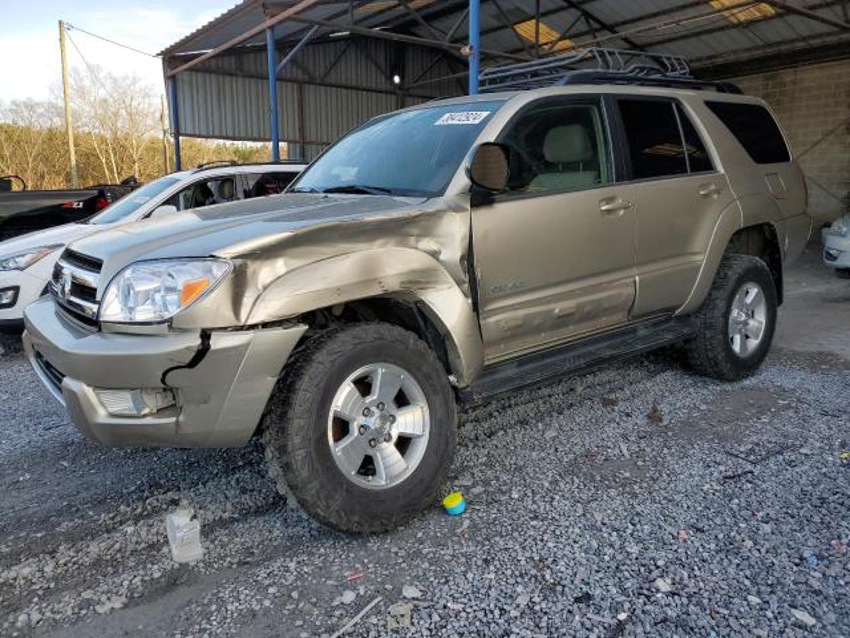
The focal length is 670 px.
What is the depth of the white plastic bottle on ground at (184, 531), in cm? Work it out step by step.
Edges: (181, 506), (186, 563)
True size ≈ 22.0 cm
Size in the image = √((186 − 181)² + (563 − 506)²) = 57 px
Depth = focal length × true size / size in the image = 670 × 22.0 / 57 = 258.6 cm
